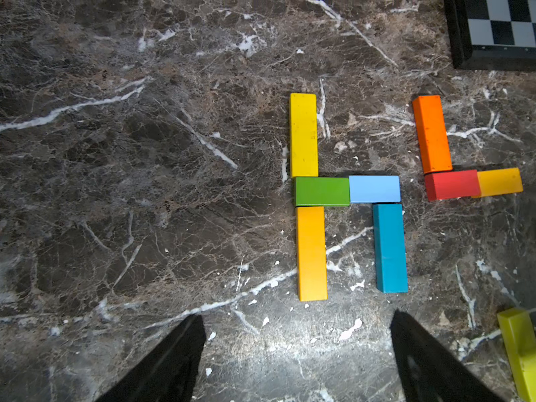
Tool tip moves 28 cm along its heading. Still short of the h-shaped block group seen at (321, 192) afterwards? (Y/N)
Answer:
N
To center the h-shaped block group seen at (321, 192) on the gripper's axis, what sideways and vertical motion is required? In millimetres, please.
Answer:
right by 30 mm; down by 20 mm
